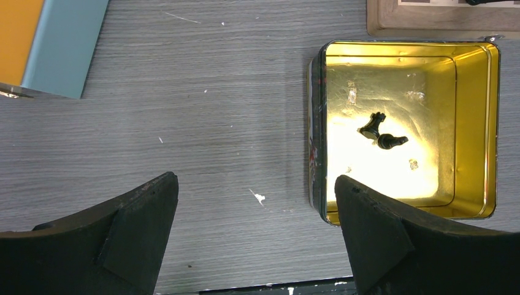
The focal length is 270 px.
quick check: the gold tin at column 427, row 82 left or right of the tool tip Right.
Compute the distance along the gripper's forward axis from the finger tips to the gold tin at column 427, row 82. ~163 millimetres.
